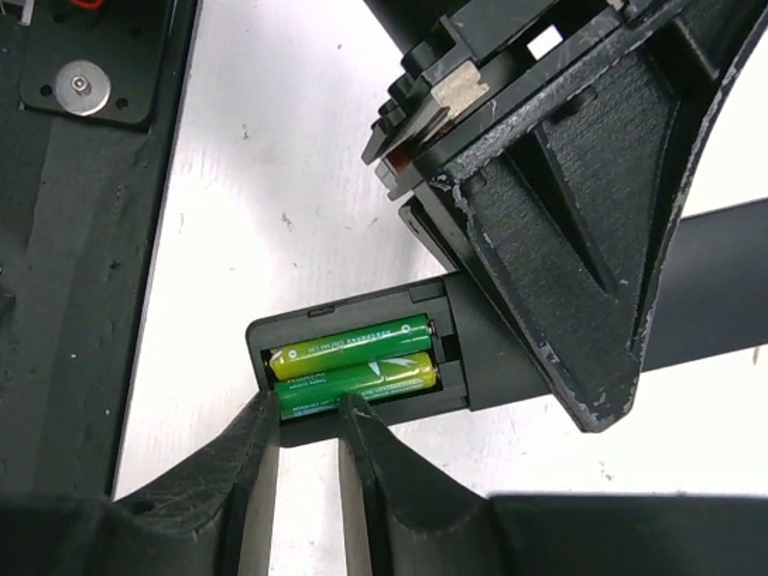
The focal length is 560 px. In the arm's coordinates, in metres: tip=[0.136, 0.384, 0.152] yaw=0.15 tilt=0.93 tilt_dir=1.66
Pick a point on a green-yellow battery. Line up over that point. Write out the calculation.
Green-yellow battery: at (376, 380)
Going straight down, the gripper lands at: (308, 406)
Error right in the picture ~ 0.017 m
Error up in the picture ~ 0.007 m
Picture right, in the arm's axes = (cos(yaw), sin(yaw)) = (cos(0.15), sin(0.15)) = (0.989, 0.149)
Picture up, in the arm's axes = (-sin(yaw), cos(yaw)) = (-0.149, 0.989)
Move = error right * picture right + error up * picture up = 0.017 * (0.989, 0.149) + 0.007 * (-0.149, 0.989) = (0.016, 0.009) m
New position = tip + move = (0.136, 0.384) + (0.016, 0.009) = (0.152, 0.393) m
Length of the move = sqrt(0.016**2 + 0.009**2) = 0.018 m
Lined up before the move (within 0.02 m)? 0.018 < 0.02, so yes
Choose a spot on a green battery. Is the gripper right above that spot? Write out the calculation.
Green battery: at (398, 338)
Going straight down, the gripper lands at: (308, 406)
Error right in the picture ~ 0.023 m
Error up in the picture ~ 0.018 m
Picture right, in the arm's axes = (cos(yaw), sin(yaw)) = (cos(0.15), sin(0.15)) = (0.989, 0.149)
Picture up, in the arm's axes = (-sin(yaw), cos(yaw)) = (-0.149, 0.989)
Move = error right * picture right + error up * picture up = 0.023 * (0.989, 0.149) + 0.018 * (-0.149, 0.989) = (0.020, 0.021) m
New position = tip + move = (0.136, 0.384) + (0.020, 0.021) = (0.156, 0.405) m
Length of the move = sqrt(0.020**2 + 0.021**2) = 0.029 m
Lined up (within 0.02 m)? 0.029 >= 0.02, so no
